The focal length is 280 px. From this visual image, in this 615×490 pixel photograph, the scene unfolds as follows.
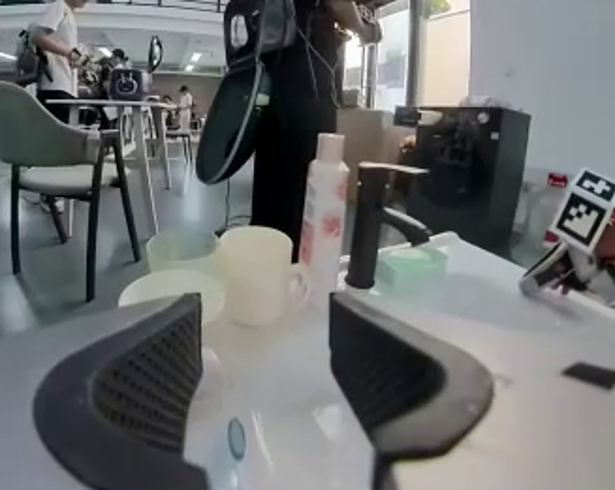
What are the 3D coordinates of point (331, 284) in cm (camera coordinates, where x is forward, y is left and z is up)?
(37.6, -3.1, -5.0)

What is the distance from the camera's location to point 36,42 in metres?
0.950

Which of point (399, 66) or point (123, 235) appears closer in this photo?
point (123, 235)

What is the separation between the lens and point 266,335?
12.93 inches

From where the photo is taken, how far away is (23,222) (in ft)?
4.254

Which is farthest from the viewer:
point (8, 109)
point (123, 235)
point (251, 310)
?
point (123, 235)

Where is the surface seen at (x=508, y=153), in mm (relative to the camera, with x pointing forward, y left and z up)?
(1493, -1215, 466)

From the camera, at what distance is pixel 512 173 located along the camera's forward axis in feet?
5.267

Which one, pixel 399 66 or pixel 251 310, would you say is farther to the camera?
pixel 399 66

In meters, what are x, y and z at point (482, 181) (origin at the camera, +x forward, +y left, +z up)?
(1.572, -1.046, 0.322)

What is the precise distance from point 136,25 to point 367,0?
440.5 cm

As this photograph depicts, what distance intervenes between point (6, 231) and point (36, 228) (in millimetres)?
193

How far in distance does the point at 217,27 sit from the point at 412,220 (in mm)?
6345

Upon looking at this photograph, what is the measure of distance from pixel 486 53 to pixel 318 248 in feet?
9.104

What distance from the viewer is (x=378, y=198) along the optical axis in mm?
381

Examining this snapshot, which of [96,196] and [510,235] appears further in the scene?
[510,235]

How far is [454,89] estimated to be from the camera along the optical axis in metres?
2.640

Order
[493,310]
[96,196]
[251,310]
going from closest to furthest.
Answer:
[251,310] → [493,310] → [96,196]

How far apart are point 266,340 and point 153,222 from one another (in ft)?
4.466

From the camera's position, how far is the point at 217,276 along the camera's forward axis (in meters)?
0.284

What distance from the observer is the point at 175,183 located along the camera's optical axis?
253.6 centimetres

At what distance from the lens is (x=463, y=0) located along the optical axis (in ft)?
7.043

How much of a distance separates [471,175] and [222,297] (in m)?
1.804
